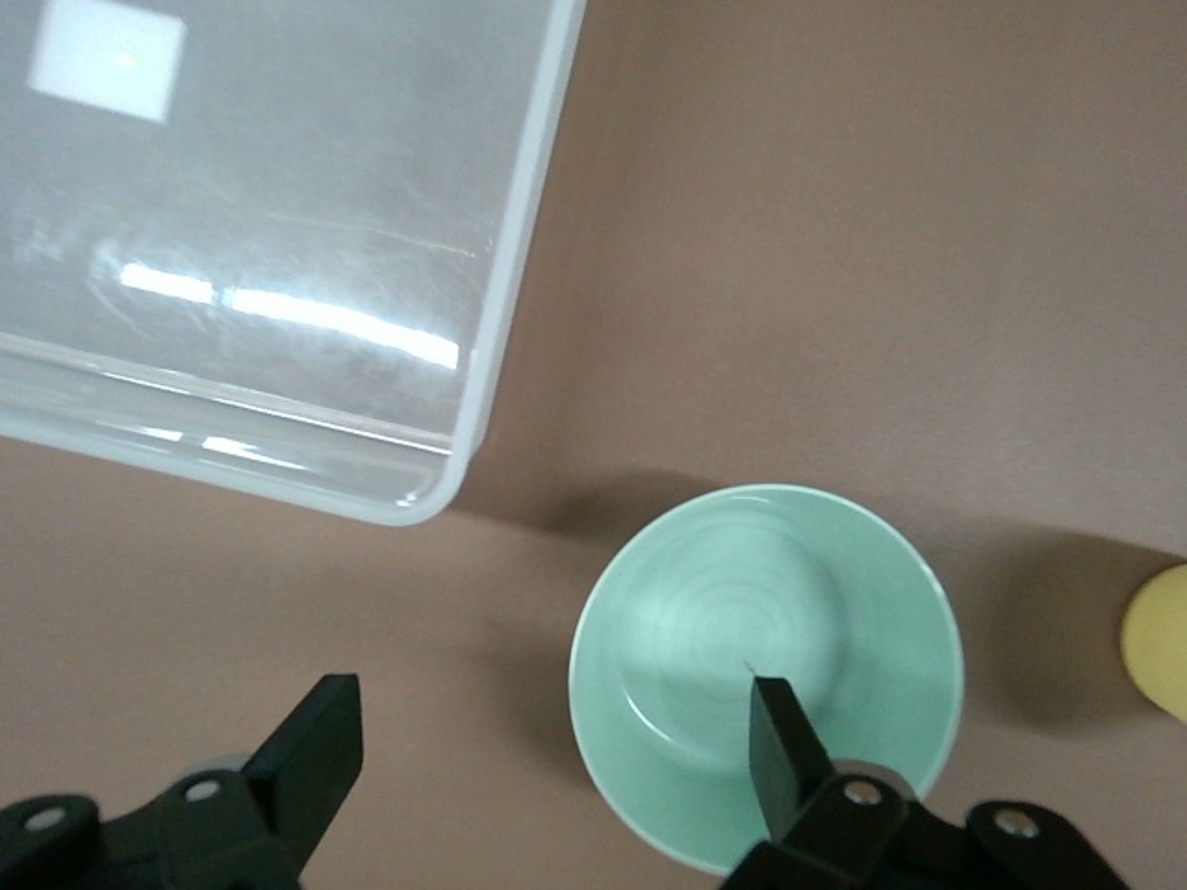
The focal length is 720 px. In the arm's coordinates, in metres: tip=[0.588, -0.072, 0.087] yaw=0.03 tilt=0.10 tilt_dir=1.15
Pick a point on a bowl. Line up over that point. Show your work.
Bowl: at (752, 583)
Spot straight below the gripper: (559, 629)
Error right in the image ≈ 0.069 m
Error up in the image ≈ 0.015 m
Image right, in the arm's axes = (cos(yaw), sin(yaw)) = (cos(0.03), sin(0.03)) = (1.000, 0.030)
Image up, in the arm's axes = (-sin(yaw), cos(yaw)) = (-0.030, 1.000)
Move = error right * image right + error up * image up = 0.069 * (1.000, 0.030) + 0.015 * (-0.030, 1.000) = (0.069, 0.017) m
New position = tip + move = (0.588, -0.072) + (0.069, 0.017) = (0.657, -0.055) m
Length of the move = sqrt(0.069^2 + 0.017^2) = 0.071 m
Lined up before the move (within 0.02 m)? 0.071 >= 0.02, so no
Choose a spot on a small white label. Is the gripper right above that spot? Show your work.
Small white label: at (104, 54)
Spot straight below the gripper: (559, 629)
Error right in the image ≈ -0.151 m
Error up in the image ≈ 0.203 m
Image right, in the arm's axes = (cos(yaw), sin(yaw)) = (cos(0.03), sin(0.03)) = (1.000, 0.030)
Image up, in the arm's axes = (-sin(yaw), cos(yaw)) = (-0.030, 1.000)
Move = error right * image right + error up * image up = -0.151 * (1.000, 0.030) + 0.203 * (-0.030, 1.000) = (-0.157, 0.198) m
New position = tip + move = (0.588, -0.072) + (-0.157, 0.198) = (0.431, 0.126) m
Length of the move = sqrt((-0.157)^2 + 0.198^2) = 0.253 m
Lined up (within 0.02 m)? 0.253 >= 0.02, so no
